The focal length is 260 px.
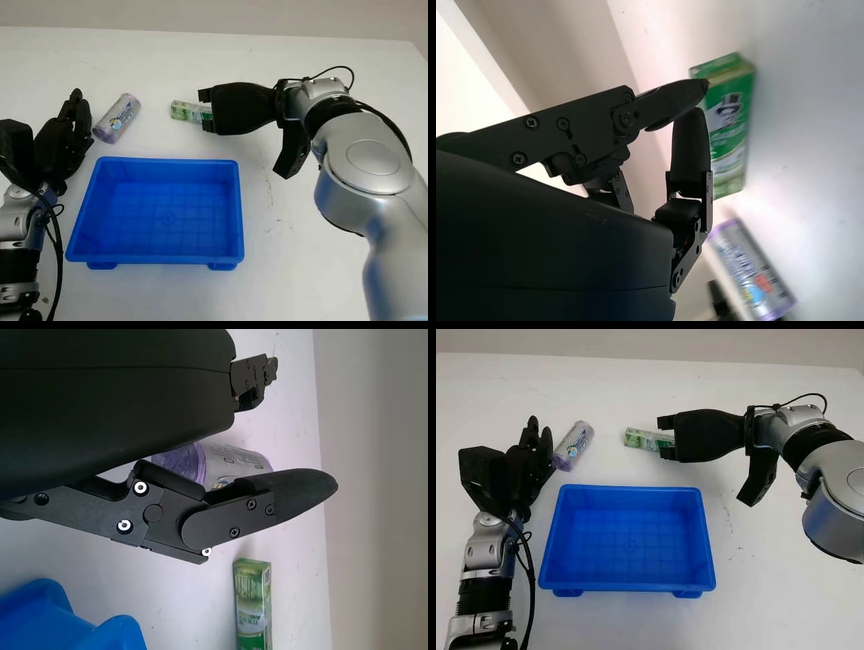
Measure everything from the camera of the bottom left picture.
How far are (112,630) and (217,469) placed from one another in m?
0.114

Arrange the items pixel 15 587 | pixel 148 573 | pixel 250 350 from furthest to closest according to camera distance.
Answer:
pixel 250 350 > pixel 148 573 > pixel 15 587

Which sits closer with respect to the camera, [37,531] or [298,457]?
[37,531]

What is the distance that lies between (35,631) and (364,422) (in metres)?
0.482

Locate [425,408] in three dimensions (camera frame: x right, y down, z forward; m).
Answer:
(0.315, -0.116, 0.386)

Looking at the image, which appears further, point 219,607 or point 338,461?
point 338,461

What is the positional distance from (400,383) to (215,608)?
1.360 feet

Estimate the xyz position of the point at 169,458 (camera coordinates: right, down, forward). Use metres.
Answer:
(-0.029, -0.019, 0.174)

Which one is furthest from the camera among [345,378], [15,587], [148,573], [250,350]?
[345,378]

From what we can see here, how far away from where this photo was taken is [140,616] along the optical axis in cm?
18.6

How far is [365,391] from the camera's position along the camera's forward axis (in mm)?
414

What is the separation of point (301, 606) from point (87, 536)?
36.0cm

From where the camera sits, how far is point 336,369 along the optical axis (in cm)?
42.1

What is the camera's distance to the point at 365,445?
1.428ft

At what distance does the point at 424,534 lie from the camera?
43.4cm

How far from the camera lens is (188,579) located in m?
0.222

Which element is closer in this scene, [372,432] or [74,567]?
[74,567]

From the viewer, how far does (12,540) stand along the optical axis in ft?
0.426

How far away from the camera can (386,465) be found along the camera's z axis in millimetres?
431

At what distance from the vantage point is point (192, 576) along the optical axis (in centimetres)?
22.5

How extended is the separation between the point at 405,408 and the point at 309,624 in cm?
37.4

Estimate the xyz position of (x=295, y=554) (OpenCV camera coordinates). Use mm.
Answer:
(119, 98, 382)
